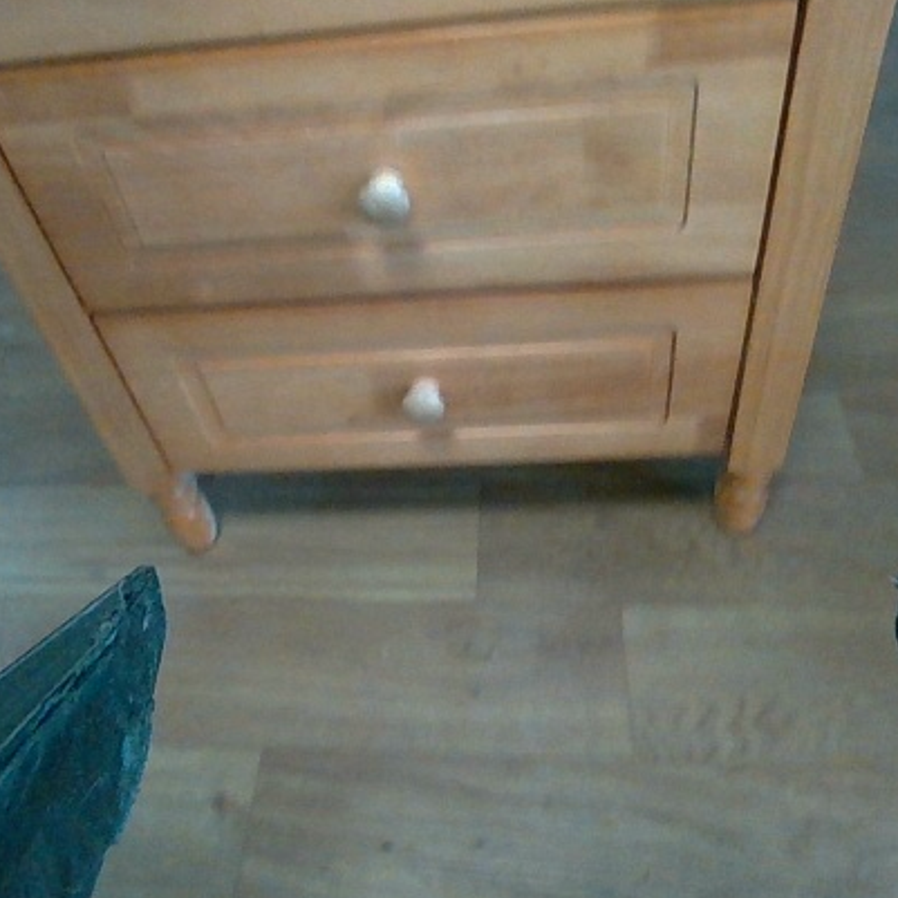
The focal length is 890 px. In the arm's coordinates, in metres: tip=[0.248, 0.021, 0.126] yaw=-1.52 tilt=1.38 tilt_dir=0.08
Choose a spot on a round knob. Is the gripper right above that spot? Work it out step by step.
Round knob: pixel (381, 198)
Going straight down, the gripper lands: below the image
Gap right in the image ≈ -0.056 m
Gap up in the image ≈ 0.321 m
Image right, in the arm's axes = (cos(yaw), sin(yaw)) = (cos(-1.52), sin(-1.52)) = (0.051, -0.999)
Image up, in the arm's axes = (-sin(yaw), cos(yaw)) = (0.999, 0.051)
Move = gap right × image right + gap up × image up = -0.056 × (0.051, -0.999) + 0.321 × (0.999, 0.051) = (0.318, 0.072) m
New position = tip + move = (0.248, 0.021) + (0.318, 0.072) = (0.566, 0.093) m
Length of the move = √(0.318² + 0.072²) = 0.326 m
Lined up (within 0.02 m)? 0.326 ≥ 0.02, so no
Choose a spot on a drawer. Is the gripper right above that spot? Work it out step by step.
Drawer: pixel (556, 148)
Going straight down, the gripper lands: below the image
Gap right in the image ≈ 0.029 m
Gap up in the image ≈ 0.326 m
Image right, in the arm's axes = (cos(yaw), sin(yaw)) = (cos(-1.52), sin(-1.52)) = (0.051, -0.999)
Image up, in the arm's axes = (-sin(yaw), cos(yaw)) = (0.999, 0.051)
Move = gap right × image right + gap up × image up = 0.029 × (0.051, -0.999) + 0.326 × (0.999, 0.051) = (0.327, -0.012) m
New position = tip + move = (0.248, 0.021) + (0.327, -0.012) = (0.575, 0.009) m
Length of the move = √(0.327² + (-0.012)²) = 0.327 m
Lined up (within 0.02 m)? 0.327 ≥ 0.02, so no
